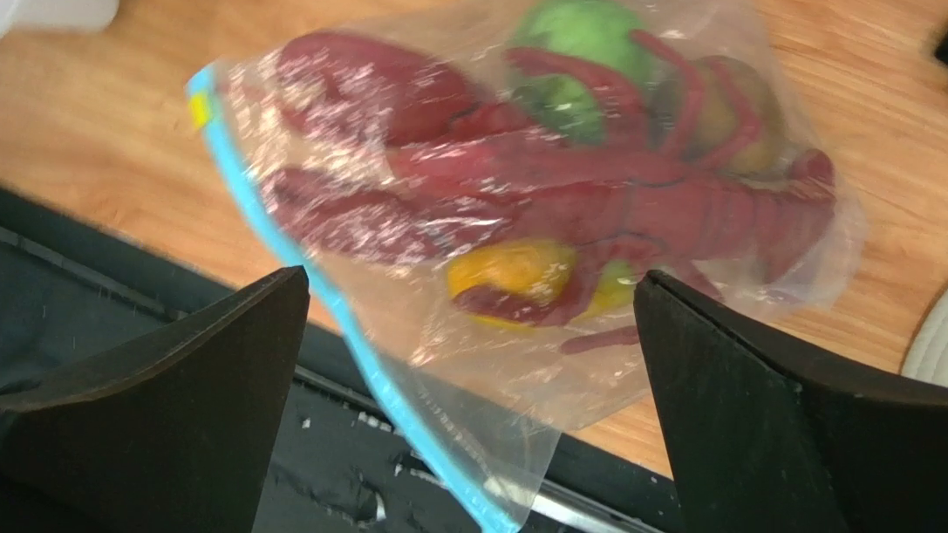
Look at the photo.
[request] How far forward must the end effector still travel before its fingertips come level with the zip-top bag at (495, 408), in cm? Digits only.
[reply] 2.2
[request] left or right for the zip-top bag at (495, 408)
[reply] right
